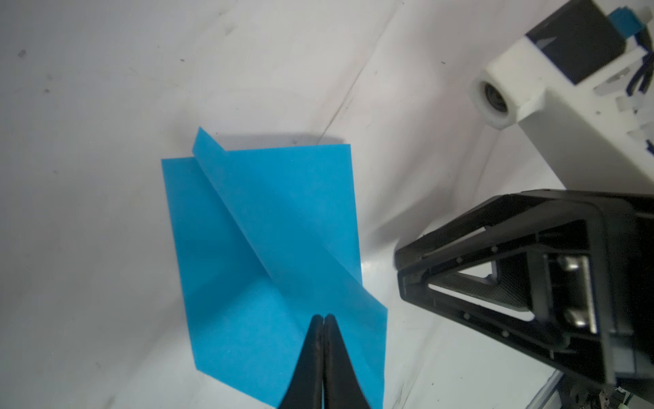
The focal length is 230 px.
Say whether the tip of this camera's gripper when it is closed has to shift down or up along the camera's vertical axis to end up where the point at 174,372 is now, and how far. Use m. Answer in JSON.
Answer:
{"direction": "down", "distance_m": 0.029}

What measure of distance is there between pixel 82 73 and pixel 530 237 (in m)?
0.20

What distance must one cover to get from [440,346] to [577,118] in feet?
0.53

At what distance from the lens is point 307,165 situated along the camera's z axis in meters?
0.13

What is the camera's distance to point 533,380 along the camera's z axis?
227 millimetres

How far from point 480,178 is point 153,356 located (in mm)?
238

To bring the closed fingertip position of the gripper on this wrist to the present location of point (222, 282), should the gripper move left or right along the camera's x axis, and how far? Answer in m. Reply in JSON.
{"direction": "left", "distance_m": 0.051}

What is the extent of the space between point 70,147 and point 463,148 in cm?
22.8

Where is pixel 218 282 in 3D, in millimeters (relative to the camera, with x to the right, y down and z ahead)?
(-54, 40, 117)

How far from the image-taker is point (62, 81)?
0.303ft

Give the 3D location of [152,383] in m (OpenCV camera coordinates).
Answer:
(-0.082, 0.083, 0.109)

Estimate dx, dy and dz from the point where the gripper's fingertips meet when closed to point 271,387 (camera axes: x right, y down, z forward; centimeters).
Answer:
(-2.9, 4.9, 3.6)

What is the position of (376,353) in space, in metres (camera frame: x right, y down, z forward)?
(0.034, 0.093, 0.147)

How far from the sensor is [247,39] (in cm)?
11.6

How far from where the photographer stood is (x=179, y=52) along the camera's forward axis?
0.11m

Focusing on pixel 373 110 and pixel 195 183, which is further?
pixel 373 110

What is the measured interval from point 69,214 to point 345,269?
132 millimetres

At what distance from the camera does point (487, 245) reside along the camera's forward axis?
104mm

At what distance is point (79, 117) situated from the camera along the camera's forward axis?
95 millimetres

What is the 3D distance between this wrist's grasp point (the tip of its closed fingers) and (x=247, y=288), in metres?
0.05

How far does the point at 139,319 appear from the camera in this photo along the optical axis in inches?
4.18

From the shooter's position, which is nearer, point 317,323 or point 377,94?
point 317,323

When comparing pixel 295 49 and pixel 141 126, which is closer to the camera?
pixel 141 126

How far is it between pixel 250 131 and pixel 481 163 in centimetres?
17.8

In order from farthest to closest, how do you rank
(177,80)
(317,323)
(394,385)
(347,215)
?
(394,385)
(347,215)
(177,80)
(317,323)

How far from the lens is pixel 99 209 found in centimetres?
9.9

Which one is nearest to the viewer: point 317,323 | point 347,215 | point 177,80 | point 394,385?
point 317,323
